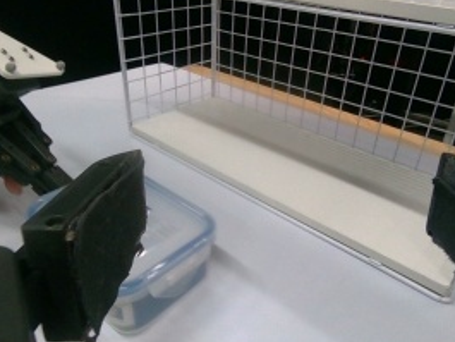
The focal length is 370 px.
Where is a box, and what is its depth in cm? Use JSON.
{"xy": [167, 238], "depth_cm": 24.9}
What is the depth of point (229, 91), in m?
0.569
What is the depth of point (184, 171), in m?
0.418
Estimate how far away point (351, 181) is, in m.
0.391
